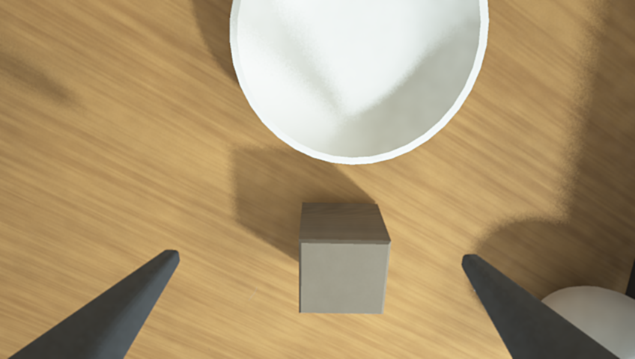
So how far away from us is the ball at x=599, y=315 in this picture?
6.9 inches.

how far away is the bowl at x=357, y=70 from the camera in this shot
6.6 inches.

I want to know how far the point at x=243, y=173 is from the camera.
7.5 inches.

